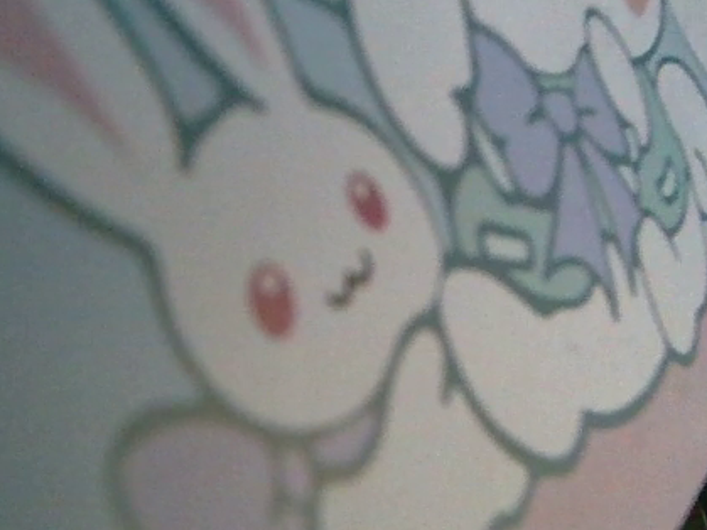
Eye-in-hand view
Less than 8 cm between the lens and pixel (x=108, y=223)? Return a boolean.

True

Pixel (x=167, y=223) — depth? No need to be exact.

4 cm

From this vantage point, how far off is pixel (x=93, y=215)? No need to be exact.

3 cm

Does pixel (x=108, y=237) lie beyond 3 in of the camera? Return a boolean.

False

